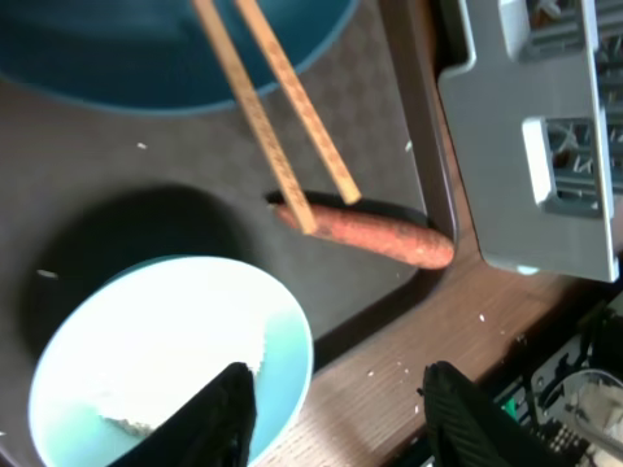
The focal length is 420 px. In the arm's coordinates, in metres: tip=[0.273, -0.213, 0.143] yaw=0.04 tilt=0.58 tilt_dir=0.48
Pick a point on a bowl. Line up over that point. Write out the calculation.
Bowl: at (117, 53)
Going straight down, the gripper lands at: (212, 268)
Offset right in the picture ~ -0.025 m
Offset up in the picture ~ 0.090 m
Picture right, in the arm's axes = (cos(yaw), sin(yaw)) = (cos(0.04), sin(0.04)) = (0.999, 0.040)
Picture up, in the arm's axes = (-sin(yaw), cos(yaw)) = (-0.040, 0.999)
Move = offset right * picture right + offset up * picture up = -0.025 * (0.999, 0.040) + 0.090 * (-0.040, 0.999) = (-0.029, 0.089) m
Target = tip + move = (0.273, -0.213) + (-0.029, 0.089) = (0.244, -0.124) m
Distance to move = sqrt((-0.029)**2 + 0.089**2) = 0.094 m
Lined up before the move (within 0.02 m)? 0.094 >= 0.02, so no
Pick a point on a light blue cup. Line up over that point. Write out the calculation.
Light blue cup: at (157, 300)
Going straight down, the gripper lands at: (212, 268)
Offset right in the picture ~ -0.018 m
Offset up in the picture ~ -0.024 m
Picture right, in the arm's axes = (cos(yaw), sin(yaw)) = (cos(0.04), sin(0.04)) = (0.999, 0.040)
Picture up, in the arm's axes = (-sin(yaw), cos(yaw)) = (-0.040, 0.999)
Move = offset right * picture right + offset up * picture up = -0.018 * (0.999, 0.040) + (-0.024) * (-0.040, 0.999) = (-0.017, -0.025) m
Target = tip + move = (0.273, -0.213) + (-0.017, -0.025) = (0.256, -0.238) m
Distance to move = sqrt((-0.017)**2 + (-0.025)**2) = 0.030 m
Lined up before the move (within 0.02 m)? 0.030 >= 0.02, so no
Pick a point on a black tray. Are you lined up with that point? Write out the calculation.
Black tray: at (34, 162)
Going straight down, the gripper lands at: (212, 268)
Offset right in the picture ~ -0.061 m
Offset up in the picture ~ 0.044 m
Picture right, in the arm's axes = (cos(yaw), sin(yaw)) = (cos(0.04), sin(0.04)) = (0.999, 0.040)
Picture up, in the arm's axes = (-sin(yaw), cos(yaw)) = (-0.040, 0.999)
Move = offset right * picture right + offset up * picture up = -0.061 * (0.999, 0.040) + 0.044 * (-0.040, 0.999) = (-0.063, 0.042) m
Target = tip + move = (0.273, -0.213) + (-0.063, 0.042) = (0.210, -0.171) m
Distance to move = sqrt((-0.063)**2 + 0.042**2) = 0.076 m
Lined up (within 0.02 m)? 0.076 >= 0.02, so no
